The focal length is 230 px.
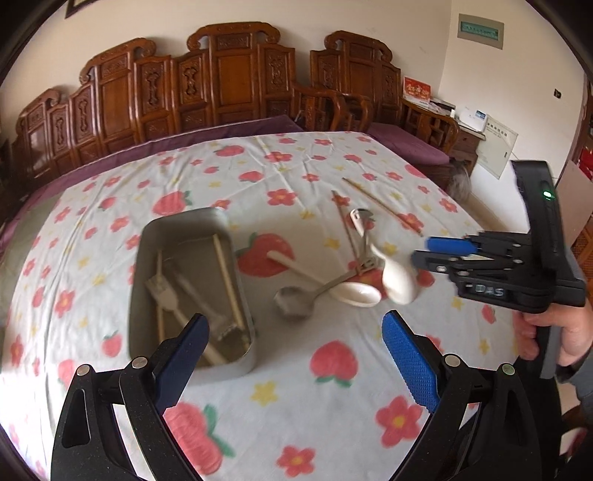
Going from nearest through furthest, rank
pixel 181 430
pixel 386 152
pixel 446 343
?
1. pixel 181 430
2. pixel 446 343
3. pixel 386 152

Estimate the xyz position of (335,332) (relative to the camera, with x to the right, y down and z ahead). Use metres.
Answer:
(0.043, 0.089, 0.239)

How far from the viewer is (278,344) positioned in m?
0.23

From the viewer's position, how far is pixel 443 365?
6.4 cm

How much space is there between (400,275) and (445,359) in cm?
21.5

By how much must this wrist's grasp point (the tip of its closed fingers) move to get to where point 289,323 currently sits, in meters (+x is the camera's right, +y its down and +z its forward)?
(-0.007, 0.045, 0.113)

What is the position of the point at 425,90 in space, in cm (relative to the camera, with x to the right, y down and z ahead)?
(100.5, -125.9, 122.0)

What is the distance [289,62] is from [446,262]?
136.9cm

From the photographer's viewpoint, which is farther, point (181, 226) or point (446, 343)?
point (181, 226)

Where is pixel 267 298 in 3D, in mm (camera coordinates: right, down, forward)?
(-34, 54, 264)

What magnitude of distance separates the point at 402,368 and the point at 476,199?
1.98 m

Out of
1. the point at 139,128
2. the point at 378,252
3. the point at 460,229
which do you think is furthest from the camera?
the point at 139,128

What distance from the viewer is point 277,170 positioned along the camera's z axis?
475 mm

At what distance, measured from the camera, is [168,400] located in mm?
61

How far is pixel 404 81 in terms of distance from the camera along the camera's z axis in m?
1.19

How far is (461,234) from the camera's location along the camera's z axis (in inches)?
14.89

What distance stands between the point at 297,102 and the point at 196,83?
581 millimetres

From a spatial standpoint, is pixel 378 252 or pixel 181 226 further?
pixel 378 252

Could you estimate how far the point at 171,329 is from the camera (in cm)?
22.1

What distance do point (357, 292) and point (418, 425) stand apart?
0.592ft

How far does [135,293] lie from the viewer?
0.642 feet

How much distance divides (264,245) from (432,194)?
0.43 meters

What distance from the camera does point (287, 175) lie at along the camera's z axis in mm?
459

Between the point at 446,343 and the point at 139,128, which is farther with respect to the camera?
the point at 139,128

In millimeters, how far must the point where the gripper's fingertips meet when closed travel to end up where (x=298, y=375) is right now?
115

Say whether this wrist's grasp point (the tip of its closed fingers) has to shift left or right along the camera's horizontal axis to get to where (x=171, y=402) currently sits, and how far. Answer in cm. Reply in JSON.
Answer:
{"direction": "left", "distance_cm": 4.8}

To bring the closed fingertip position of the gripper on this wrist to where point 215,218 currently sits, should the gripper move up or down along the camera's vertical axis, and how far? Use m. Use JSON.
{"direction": "up", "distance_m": 0.081}
